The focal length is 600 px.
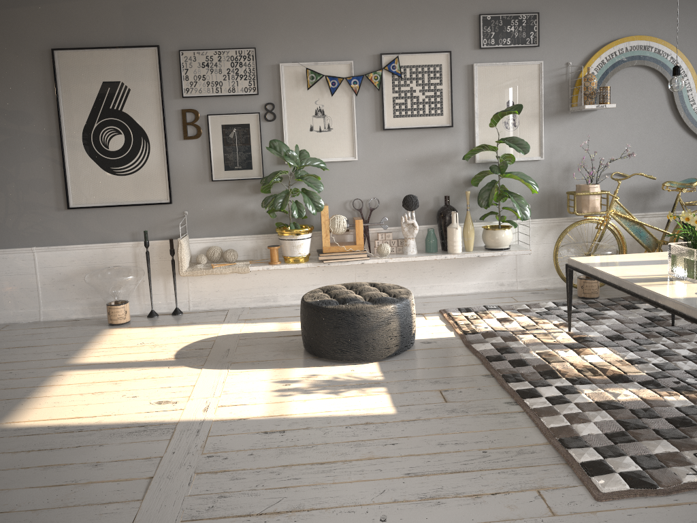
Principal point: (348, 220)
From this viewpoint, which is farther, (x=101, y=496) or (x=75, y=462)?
(x=75, y=462)

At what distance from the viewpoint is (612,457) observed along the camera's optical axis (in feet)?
7.66

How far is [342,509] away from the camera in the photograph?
2.12 metres

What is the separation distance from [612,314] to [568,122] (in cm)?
168

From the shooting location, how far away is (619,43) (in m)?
4.94

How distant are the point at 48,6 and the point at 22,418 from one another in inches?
124

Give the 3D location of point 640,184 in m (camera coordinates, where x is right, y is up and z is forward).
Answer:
(2.48, 0.31, 5.13)

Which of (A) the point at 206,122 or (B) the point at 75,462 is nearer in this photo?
(B) the point at 75,462

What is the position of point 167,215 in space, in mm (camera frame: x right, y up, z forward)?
(-1460, 39, 4847)

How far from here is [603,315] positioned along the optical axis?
4.19 m

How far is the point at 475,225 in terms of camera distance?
5.04m

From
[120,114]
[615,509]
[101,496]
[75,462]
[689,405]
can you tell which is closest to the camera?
[615,509]

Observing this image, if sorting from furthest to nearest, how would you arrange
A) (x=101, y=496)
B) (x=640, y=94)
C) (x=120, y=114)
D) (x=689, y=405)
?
(x=640, y=94) > (x=120, y=114) > (x=689, y=405) > (x=101, y=496)

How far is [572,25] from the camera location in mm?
4927

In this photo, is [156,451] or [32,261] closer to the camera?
[156,451]

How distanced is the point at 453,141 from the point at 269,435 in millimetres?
3035

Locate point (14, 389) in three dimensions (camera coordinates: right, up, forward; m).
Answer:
(-1.88, -0.95, 3.39)

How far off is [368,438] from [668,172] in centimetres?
388

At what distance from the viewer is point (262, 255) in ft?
16.2

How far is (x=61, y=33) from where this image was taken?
463 cm

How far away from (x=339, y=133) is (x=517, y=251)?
5.60ft

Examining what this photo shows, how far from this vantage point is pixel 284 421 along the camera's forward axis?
2.82 m

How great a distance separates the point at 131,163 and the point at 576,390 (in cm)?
359
